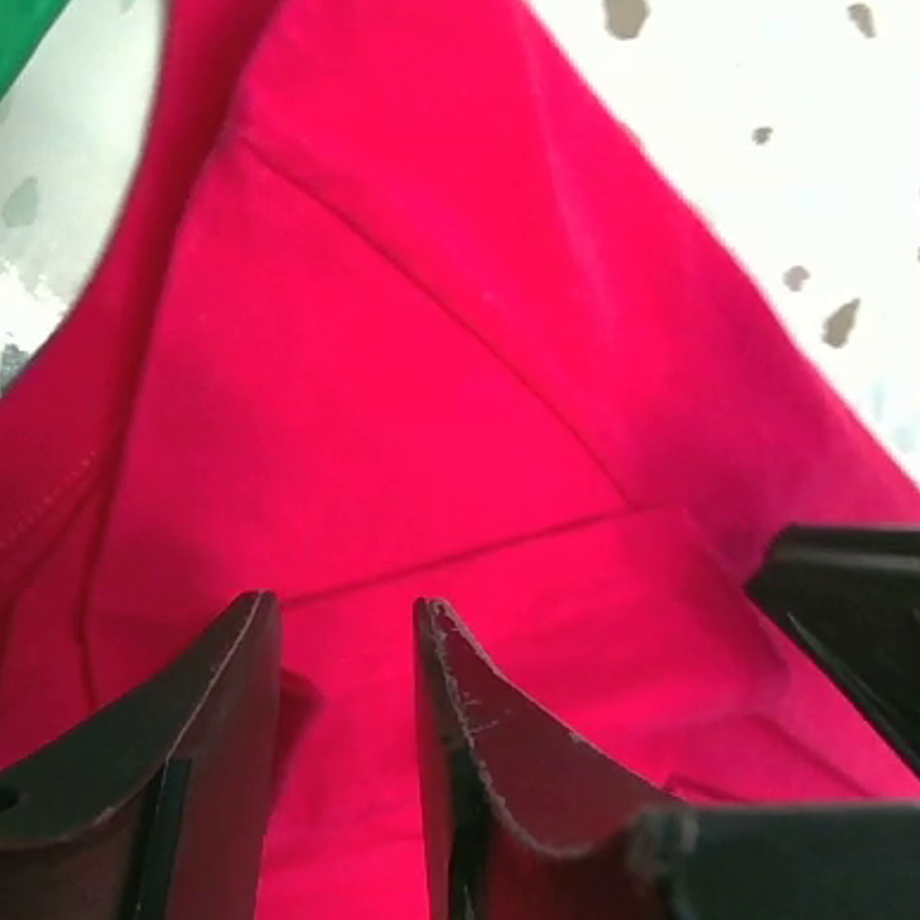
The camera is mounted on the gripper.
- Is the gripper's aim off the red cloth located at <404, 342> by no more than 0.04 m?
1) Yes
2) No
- 1) Yes
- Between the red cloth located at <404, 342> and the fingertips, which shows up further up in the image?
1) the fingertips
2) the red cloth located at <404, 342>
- 2) the red cloth located at <404, 342>
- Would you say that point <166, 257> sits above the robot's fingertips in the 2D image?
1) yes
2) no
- 1) yes
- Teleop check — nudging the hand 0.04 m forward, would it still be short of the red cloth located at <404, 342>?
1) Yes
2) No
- 1) Yes
